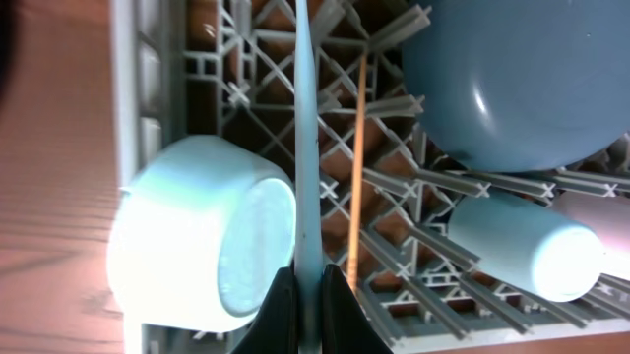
What's the camera depth reading for point (x=113, y=218)? (Unit: cm) Tell me briefly.

Close to 25.6cm.

Say how far point (x=95, y=55) is from point (x=427, y=118). (Unit: cm) Tell me briefly.

Roughly 25.0cm in a straight line.

Work out how far point (x=333, y=251) is from the camera's viewpoint. (Unit: cm) Tell me briefly.

29.2cm from the camera.

